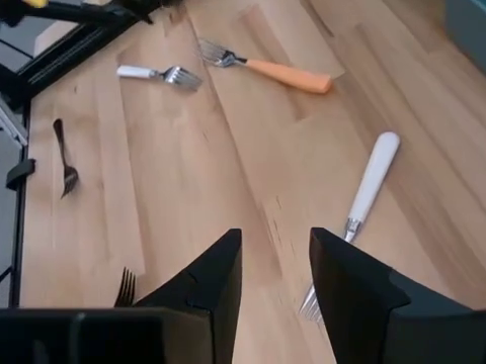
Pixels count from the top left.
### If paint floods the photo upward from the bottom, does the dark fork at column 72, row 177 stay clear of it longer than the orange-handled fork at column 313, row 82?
no

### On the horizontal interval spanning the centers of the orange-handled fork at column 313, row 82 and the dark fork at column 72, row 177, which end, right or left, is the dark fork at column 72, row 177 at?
left

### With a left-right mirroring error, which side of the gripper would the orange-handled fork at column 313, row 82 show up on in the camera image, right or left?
left

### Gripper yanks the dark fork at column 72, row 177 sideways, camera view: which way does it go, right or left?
right

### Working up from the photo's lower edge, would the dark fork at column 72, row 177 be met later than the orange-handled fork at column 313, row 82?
no

